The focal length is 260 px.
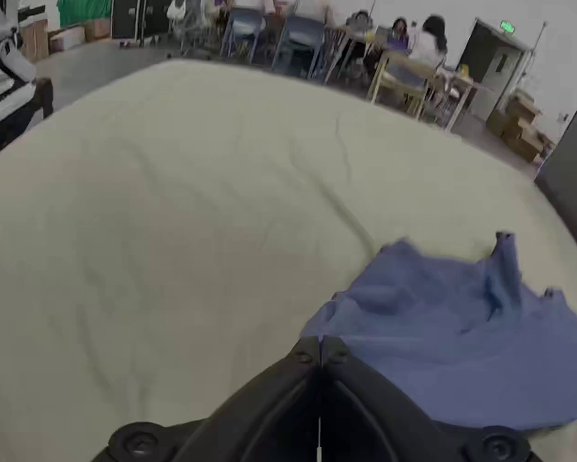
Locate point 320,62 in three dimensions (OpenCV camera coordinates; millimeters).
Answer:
(341, -2108, 2828)

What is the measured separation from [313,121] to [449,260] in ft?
1.756

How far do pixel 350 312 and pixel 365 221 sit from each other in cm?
19.4

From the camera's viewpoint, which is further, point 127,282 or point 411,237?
point 411,237

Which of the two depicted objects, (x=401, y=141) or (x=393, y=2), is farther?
(x=393, y=2)

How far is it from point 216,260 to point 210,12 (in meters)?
3.774

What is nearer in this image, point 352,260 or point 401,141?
point 352,260

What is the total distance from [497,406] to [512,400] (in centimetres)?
3.8

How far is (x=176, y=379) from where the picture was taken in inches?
9.06

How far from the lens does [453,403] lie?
0.225 metres

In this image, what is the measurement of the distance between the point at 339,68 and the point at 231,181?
157.86 inches

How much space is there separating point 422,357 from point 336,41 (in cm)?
362.3

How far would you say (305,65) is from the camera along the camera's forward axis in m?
2.845

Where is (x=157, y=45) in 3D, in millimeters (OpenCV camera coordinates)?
(-2503, -3294, 3620)

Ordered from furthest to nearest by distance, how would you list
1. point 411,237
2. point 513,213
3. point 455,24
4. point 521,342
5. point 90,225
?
1. point 455,24
2. point 513,213
3. point 411,237
4. point 90,225
5. point 521,342

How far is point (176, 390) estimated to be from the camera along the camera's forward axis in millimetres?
222

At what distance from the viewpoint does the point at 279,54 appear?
8.651 feet

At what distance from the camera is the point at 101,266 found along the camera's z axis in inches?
11.76

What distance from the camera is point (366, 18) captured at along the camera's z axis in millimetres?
3070

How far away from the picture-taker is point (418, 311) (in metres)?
0.320

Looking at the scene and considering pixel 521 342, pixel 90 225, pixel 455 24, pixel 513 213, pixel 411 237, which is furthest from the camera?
pixel 455 24

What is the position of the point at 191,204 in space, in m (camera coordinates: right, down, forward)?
(-0.156, -0.041, 0.404)

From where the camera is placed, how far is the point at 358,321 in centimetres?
29.9
